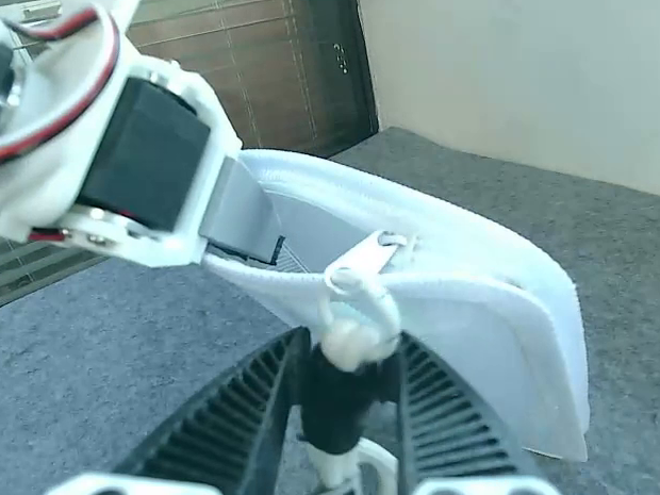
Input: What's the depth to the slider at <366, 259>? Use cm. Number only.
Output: 12.3
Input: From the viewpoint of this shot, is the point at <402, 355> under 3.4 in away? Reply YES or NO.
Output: NO
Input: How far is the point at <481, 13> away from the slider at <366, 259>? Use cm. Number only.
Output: 49.8
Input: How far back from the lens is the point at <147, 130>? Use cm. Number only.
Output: 10.8
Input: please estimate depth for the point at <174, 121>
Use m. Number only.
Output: 0.113
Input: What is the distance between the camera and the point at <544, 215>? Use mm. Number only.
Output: 459
